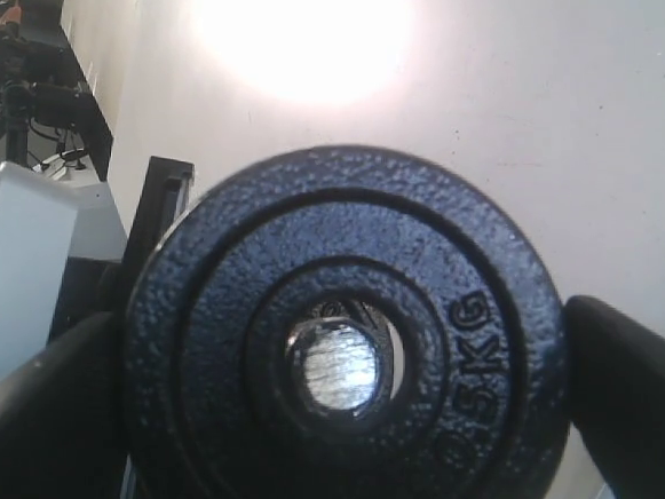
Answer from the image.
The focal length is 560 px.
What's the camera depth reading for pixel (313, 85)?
417 millimeters
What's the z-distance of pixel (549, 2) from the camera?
241 millimeters
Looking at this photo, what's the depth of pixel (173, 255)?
97 millimeters
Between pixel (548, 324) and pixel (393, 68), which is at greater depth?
pixel (393, 68)
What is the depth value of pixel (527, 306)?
99 millimeters
